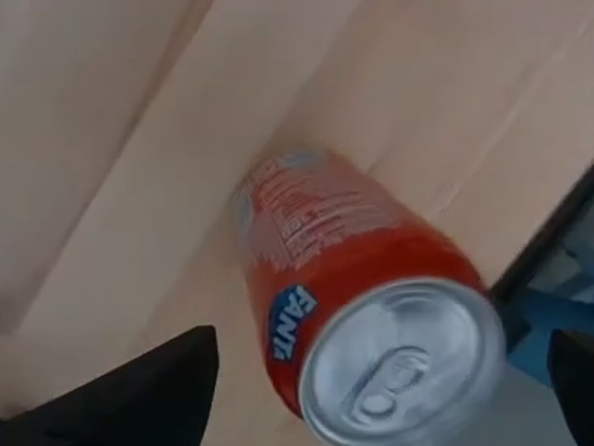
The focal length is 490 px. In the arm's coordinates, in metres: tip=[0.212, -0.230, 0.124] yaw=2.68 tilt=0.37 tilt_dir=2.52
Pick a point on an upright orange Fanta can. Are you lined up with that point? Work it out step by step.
Upright orange Fanta can: pixel (361, 331)
Going straight down, the gripper lands at: (372, 325)
Gap right in the image ≈ -0.003 m
Gap up in the image ≈ -0.001 m
Image right, in the arm's axes = (cos(yaw), sin(yaw)) = (cos(2.68), sin(2.68)) = (-0.895, 0.445)
Image up, in the arm's axes = (-sin(yaw), cos(yaw)) = (-0.445, -0.895)
Move = gap right × image right + gap up × image up = -0.003 × (-0.895, 0.445) + (-0.001) × (-0.445, -0.895) = (0.003, 0.000) m
New position = tip + move = (0.212, -0.230) + (0.003, 0.000) = (0.215, -0.230) m
Distance to move = √(0.003² + 0.000²) = 0.003 m
Lined up (within 0.02 m)? 0.003 < 0.02, so yes
